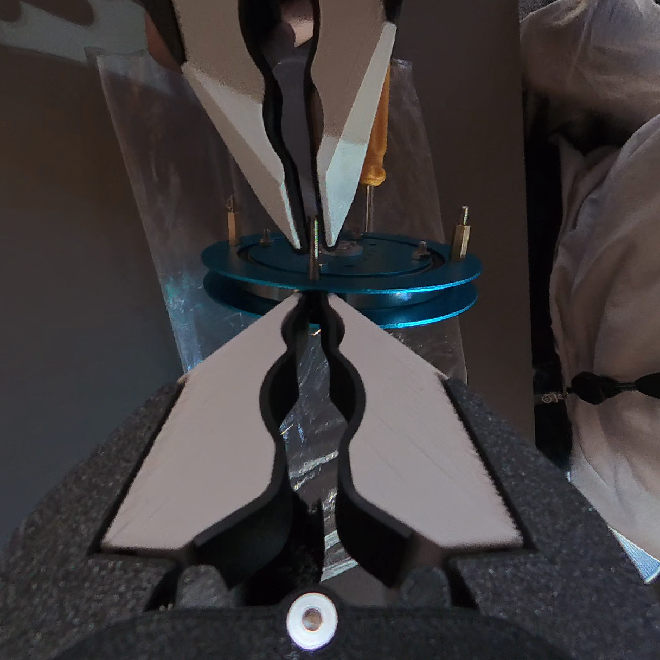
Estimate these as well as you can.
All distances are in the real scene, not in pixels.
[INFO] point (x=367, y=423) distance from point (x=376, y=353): 2.4 cm.
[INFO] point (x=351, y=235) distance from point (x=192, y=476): 14.3 cm.
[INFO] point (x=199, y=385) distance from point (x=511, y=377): 26.7 cm.
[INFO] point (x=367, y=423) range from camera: 8.4 cm.
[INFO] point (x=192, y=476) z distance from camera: 7.3 cm.
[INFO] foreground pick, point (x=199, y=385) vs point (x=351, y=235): Point (x=199, y=385).
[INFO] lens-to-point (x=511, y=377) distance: 30.9 cm.
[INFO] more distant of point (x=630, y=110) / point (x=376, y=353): Point (x=630, y=110).
